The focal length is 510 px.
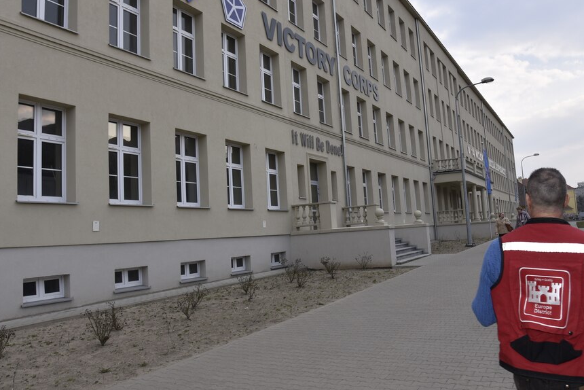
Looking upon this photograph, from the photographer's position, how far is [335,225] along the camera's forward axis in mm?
18010

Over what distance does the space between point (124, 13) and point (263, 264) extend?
849 centimetres

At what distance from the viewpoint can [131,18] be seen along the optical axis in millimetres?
13138

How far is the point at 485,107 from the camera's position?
6553cm

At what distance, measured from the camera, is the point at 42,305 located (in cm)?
963

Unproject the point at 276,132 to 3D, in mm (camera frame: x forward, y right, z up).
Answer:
(18152, -563, 2210)

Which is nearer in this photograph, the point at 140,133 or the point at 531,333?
the point at 531,333

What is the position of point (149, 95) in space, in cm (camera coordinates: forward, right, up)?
(1288, -360, 251)

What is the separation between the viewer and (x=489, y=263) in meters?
2.69

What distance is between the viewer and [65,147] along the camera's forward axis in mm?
10864

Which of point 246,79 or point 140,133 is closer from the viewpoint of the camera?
point 140,133

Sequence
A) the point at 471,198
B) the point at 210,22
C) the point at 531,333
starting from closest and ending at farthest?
1. the point at 531,333
2. the point at 210,22
3. the point at 471,198

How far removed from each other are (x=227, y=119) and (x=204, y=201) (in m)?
2.74

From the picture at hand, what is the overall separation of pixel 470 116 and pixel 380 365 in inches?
2086

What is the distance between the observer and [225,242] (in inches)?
593

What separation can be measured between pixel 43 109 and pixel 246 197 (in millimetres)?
7326

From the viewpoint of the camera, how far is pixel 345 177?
74.7 feet

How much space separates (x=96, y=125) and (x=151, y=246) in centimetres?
313

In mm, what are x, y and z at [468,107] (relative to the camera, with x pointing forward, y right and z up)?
(54682, 19022, 9464)

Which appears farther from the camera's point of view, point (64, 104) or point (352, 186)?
point (352, 186)

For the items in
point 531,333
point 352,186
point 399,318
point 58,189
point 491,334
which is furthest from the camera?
point 352,186

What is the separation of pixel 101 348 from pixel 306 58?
15.7 m

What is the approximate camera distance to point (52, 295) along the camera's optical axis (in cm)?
1007
